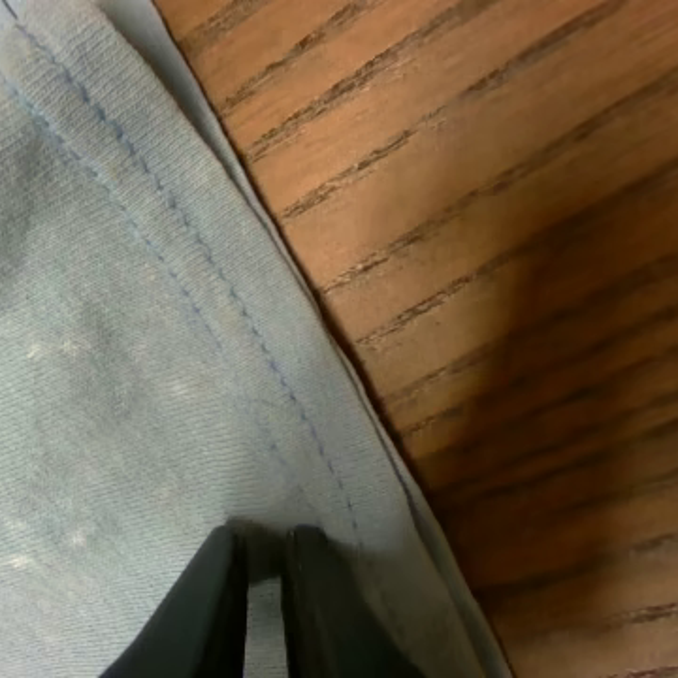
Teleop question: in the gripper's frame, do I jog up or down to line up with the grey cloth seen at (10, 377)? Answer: up
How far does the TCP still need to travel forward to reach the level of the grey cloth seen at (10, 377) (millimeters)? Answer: ~20 millimeters
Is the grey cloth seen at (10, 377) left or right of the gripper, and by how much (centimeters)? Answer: left by 4.3 centimeters
